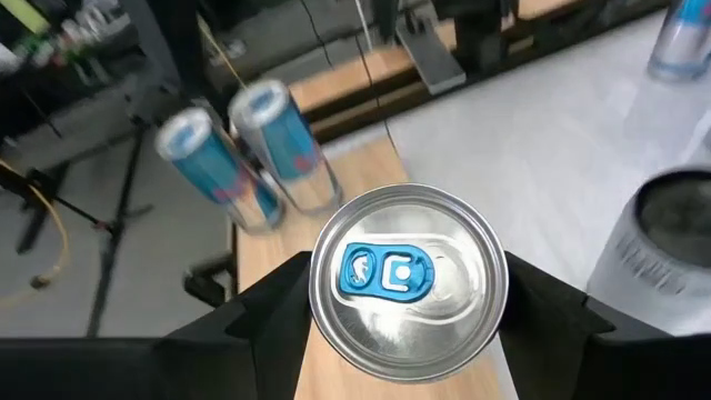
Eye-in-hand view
The spot at pixel (3, 209) sits 240.7cm from the camera.
In terms of distance to the camera, between the spot at pixel (487, 375) and the spot at pixel (242, 133) the larger belongs to the spot at pixel (242, 133).
Of the spot at pixel (683, 78) and the spot at pixel (273, 91), the more remote from the camera is the spot at pixel (683, 78).
Measured from the camera, the spot at pixel (154, 175) is 211.0cm away.
The spot at pixel (38, 258) appears at a camera distance of 199.4cm.
